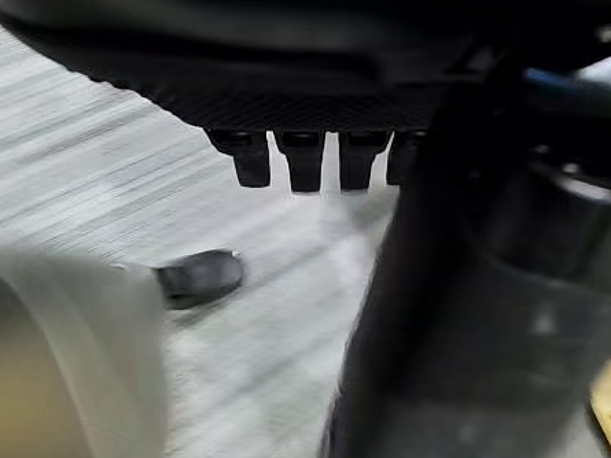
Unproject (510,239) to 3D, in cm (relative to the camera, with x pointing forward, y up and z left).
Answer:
(4.9, -0.1, -2.5)

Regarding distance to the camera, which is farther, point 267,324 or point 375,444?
point 267,324

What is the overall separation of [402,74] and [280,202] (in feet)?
1.886

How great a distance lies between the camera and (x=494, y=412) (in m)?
0.063

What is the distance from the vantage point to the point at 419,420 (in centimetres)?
6.8

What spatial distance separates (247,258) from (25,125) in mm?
355

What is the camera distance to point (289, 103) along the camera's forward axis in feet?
0.217

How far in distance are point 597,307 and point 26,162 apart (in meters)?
0.689

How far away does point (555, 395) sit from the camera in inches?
2.31

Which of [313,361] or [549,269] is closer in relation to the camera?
[549,269]

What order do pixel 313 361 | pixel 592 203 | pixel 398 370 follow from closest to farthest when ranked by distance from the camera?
pixel 592 203
pixel 398 370
pixel 313 361

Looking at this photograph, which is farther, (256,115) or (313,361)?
(313,361)

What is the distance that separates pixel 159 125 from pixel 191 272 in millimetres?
225

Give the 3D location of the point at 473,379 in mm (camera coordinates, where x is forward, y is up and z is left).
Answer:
(60, -22, -25)

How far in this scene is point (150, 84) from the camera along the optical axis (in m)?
0.063

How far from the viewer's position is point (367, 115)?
0.225ft

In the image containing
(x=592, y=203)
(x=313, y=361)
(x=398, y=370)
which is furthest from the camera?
(x=313, y=361)

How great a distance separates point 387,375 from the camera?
0.067m

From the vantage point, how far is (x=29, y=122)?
0.600 meters

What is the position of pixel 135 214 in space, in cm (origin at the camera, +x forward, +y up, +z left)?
(59.7, 2.0, 23.7)

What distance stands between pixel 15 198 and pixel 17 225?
38 millimetres

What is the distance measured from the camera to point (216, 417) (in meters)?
0.569

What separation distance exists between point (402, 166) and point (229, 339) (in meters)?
0.519
